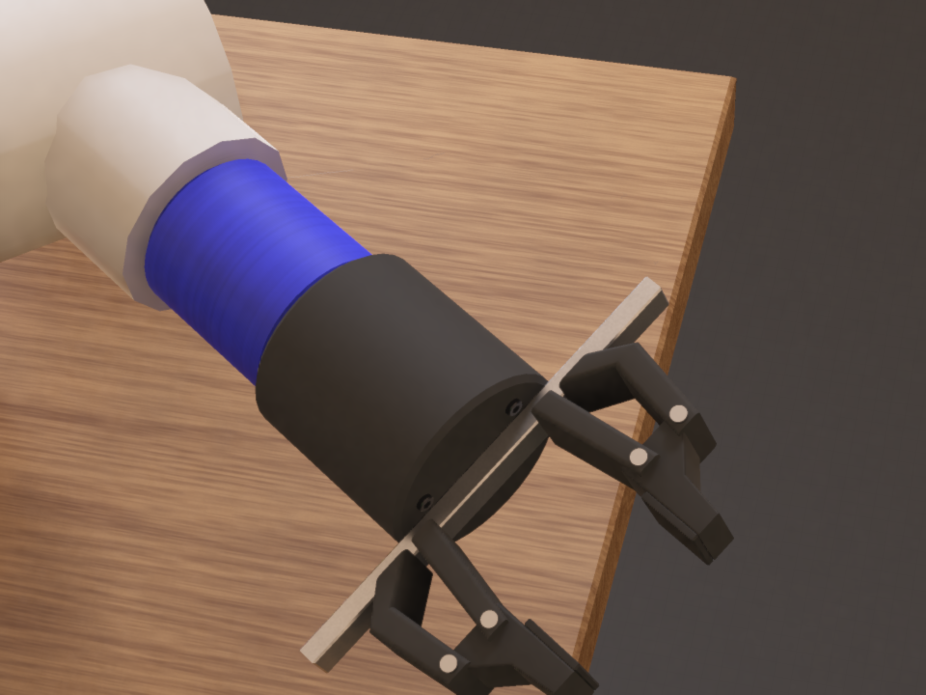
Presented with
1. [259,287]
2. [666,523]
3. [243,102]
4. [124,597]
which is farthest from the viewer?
[243,102]

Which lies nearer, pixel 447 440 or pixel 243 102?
pixel 447 440

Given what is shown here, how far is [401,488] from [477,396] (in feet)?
0.10

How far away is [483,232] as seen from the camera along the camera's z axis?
85.0 centimetres

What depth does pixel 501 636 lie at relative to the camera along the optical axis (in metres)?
0.55

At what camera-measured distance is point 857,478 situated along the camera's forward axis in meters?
1.67

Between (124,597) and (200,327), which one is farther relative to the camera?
(124,597)

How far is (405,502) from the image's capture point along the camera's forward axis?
1.859 feet

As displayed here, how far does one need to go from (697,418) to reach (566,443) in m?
0.04

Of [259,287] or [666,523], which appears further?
[259,287]

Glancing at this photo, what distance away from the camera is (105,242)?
62.6 cm

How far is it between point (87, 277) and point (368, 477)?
0.30 metres

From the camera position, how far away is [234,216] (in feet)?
2.00

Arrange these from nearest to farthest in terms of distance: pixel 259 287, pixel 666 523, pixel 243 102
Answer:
pixel 666 523, pixel 259 287, pixel 243 102

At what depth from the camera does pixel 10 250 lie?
65.5cm

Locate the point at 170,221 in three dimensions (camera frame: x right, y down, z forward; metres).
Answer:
(-0.082, -0.035, 0.615)

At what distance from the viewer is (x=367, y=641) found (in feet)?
2.34

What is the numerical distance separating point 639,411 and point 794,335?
1.02 metres

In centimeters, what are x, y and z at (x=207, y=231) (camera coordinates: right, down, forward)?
(-7.1, -3.2, 60.9)

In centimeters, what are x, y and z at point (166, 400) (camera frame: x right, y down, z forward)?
(-10.7, 1.9, 79.4)

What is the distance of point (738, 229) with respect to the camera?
187.5 cm

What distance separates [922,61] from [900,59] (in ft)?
0.07

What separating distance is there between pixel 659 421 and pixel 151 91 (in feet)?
0.58
